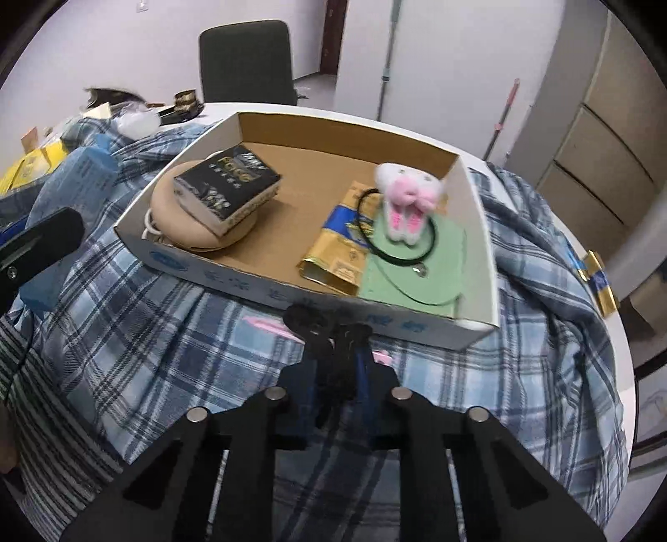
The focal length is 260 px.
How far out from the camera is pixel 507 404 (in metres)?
0.12

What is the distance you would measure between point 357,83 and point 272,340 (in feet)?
4.41

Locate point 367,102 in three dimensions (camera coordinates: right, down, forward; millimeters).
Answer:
(176, -899, 1080)

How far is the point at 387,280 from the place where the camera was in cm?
14.5

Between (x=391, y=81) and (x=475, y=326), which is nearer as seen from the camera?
(x=475, y=326)

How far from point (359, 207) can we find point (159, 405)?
0.17m

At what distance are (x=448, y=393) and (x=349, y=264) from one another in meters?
0.10

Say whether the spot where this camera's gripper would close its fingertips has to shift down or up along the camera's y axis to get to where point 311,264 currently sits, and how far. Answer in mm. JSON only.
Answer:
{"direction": "up", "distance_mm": 45}

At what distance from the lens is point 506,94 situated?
2.421ft

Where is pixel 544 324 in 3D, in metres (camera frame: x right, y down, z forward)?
(0.171, 0.037, 0.152)

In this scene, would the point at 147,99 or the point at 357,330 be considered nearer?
the point at 357,330

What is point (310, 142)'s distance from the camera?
0.24 metres

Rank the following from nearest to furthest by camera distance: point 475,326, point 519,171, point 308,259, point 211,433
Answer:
point 211,433 < point 475,326 < point 308,259 < point 519,171

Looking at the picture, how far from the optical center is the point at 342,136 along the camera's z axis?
0.746 feet

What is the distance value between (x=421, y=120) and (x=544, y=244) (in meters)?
1.19

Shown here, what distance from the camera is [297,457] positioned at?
0.345 feet

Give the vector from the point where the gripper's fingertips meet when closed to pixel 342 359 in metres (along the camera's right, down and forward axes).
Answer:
(0.004, 0.001, -0.013)

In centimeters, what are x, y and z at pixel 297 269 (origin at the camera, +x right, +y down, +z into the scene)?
(-2.3, -0.6, 16.6)

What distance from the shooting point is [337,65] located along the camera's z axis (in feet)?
9.27

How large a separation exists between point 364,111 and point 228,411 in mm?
1410

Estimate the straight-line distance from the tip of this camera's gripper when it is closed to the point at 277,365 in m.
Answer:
0.03

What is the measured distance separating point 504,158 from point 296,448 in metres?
1.47

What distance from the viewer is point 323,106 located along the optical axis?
2.23 m

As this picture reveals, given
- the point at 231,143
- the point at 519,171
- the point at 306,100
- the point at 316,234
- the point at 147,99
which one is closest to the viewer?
the point at 316,234

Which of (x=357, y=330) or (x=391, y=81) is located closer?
(x=357, y=330)

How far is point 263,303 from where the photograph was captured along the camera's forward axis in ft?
0.47

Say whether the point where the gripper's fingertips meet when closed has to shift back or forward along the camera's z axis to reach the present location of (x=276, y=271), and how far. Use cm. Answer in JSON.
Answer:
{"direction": "forward", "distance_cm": 3.4}
